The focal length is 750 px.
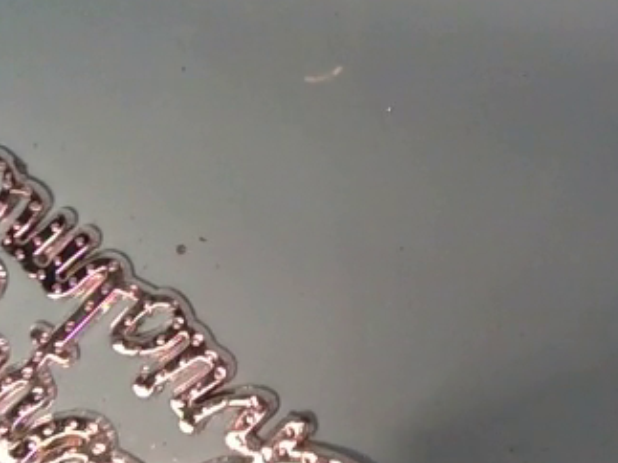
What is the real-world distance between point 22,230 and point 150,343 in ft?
0.090

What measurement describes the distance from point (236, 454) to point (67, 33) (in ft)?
0.225

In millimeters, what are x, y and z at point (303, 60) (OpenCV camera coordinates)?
(-1, -24, 108)

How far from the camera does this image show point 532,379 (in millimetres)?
102

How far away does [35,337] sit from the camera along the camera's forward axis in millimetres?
120

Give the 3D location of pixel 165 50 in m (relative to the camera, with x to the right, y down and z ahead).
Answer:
(-0.021, -0.026, 0.113)

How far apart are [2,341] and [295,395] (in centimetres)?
4.9

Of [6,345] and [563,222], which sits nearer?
[563,222]

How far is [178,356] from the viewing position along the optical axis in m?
0.115

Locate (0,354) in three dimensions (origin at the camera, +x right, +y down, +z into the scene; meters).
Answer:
(-0.050, 0.020, 0.122)

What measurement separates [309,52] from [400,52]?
0.013 metres

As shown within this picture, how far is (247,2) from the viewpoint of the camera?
0.110 metres

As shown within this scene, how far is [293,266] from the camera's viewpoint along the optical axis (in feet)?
0.360

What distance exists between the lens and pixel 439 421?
0.347 ft

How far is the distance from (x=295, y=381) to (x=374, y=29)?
0.169ft

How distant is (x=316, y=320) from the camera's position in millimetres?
109

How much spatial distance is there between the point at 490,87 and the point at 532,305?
3.0cm

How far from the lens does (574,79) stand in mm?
100

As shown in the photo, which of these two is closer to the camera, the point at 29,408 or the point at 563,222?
the point at 563,222

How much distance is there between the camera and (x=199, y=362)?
0.114 m
